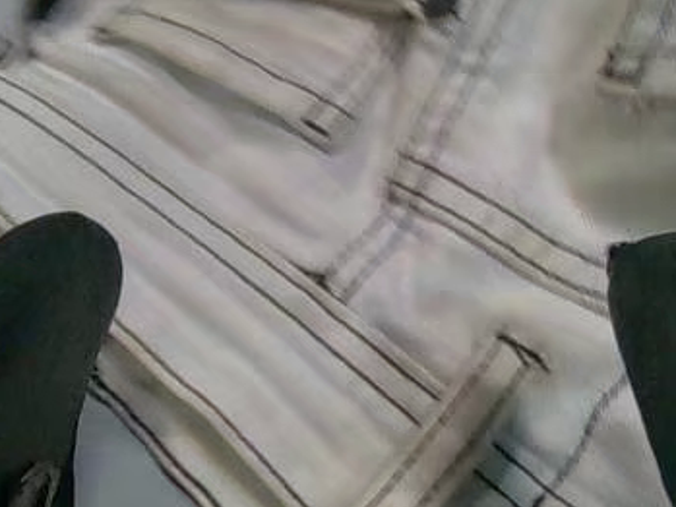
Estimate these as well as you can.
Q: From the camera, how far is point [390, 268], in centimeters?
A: 17.1 centimeters
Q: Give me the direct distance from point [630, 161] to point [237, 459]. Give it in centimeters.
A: 9.6 centimeters
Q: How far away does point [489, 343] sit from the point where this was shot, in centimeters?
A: 15.8 centimeters
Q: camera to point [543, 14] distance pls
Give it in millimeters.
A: 177 millimeters
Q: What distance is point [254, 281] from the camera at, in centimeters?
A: 17.4 centimeters
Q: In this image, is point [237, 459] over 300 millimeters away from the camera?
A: No
